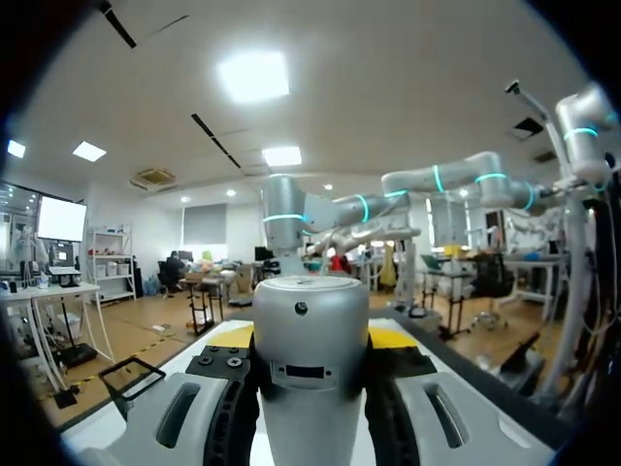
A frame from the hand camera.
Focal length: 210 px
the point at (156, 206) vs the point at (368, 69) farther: the point at (156, 206)
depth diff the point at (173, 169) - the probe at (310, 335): 3.0m
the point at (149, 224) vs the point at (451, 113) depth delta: 2.1m
